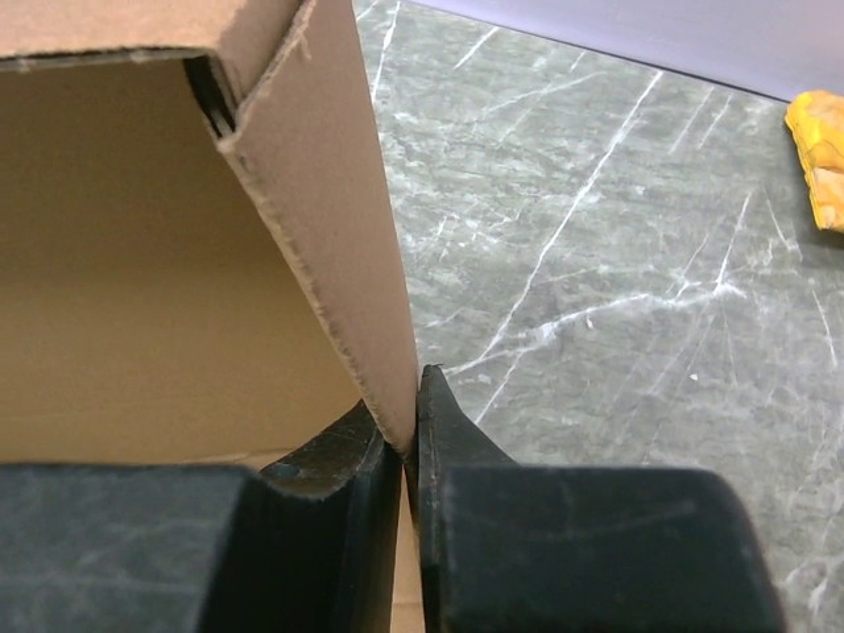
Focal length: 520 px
Input: Sweeping sideways from the photo's centre, which direction gets you to the edge without ever passing the cardboard at x=203, y=293, left or right?
1) right 2) left
Output: 1) right
Input: If the robot turned its wrist camera as little as possible so that the cardboard at x=203, y=293 ended up dead centre, would it turn left or right?
1) right 2) left
Output: 2) left
